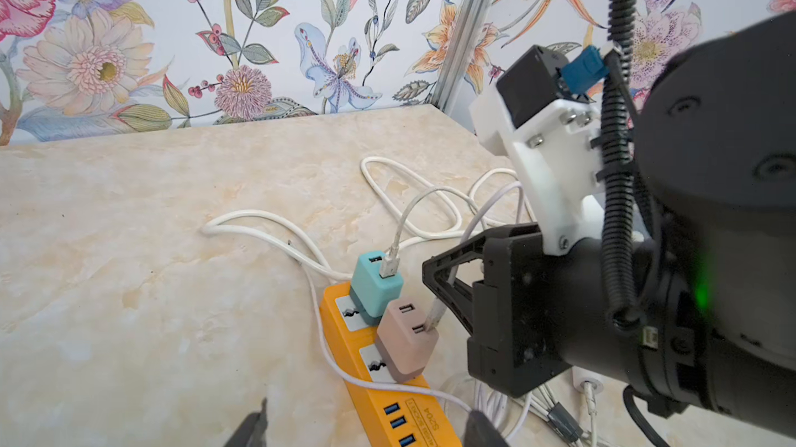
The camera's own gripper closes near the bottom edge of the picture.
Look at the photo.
The lateral move that lines the hand up with the pink adapter located at (407, 345) is 2.8 cm right.
The axial distance from the jaws to the pink adapter located at (407, 345) is 13.4 cm.
The camera's distance to the orange power strip located at (395, 420) comes out to 25.0 cm.
